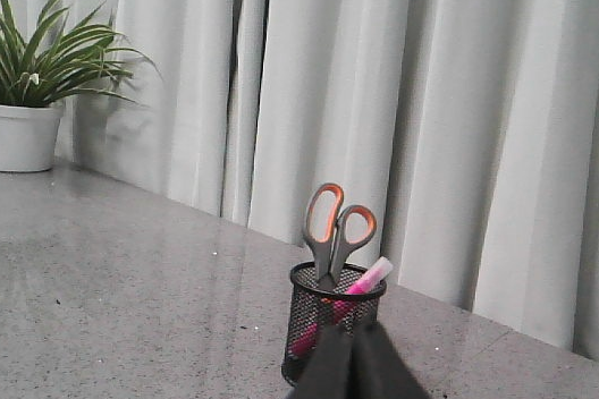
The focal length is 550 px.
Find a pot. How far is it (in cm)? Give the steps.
Location: (24, 134)
Endpoints: (24, 171), (26, 107)
Size in the image = √((26 − 24)² + (171 − 107)²) = 64 px
Real size ≈ 12.5 cm
Depth = focal length × real size ÷ size in the image = 550 × 12.5 ÷ 64 = 107.4 cm
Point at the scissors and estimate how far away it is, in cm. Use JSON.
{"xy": [334, 247], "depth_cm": 54.0}
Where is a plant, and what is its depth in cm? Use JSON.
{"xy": [36, 71], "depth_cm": 106.5}
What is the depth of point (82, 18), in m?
1.167
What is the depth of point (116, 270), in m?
0.687
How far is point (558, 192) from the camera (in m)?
0.657
